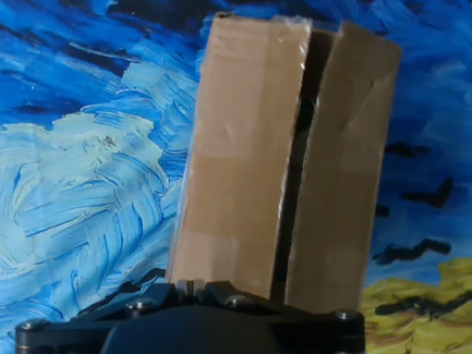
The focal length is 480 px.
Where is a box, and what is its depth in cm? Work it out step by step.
Position in the image: (297, 87)
Endpoints: (192, 144), (378, 175)
Size in pixels = √((378 - 192)² + (175 - 144)²) = 189 px
Actual size ≈ 11.0 cm
Distance = focal length × actual size / size in pixels = 480 × 11.0 / 189 = 27.9 cm
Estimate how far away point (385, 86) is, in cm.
28.5
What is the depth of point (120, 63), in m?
0.422
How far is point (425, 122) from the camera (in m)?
0.434
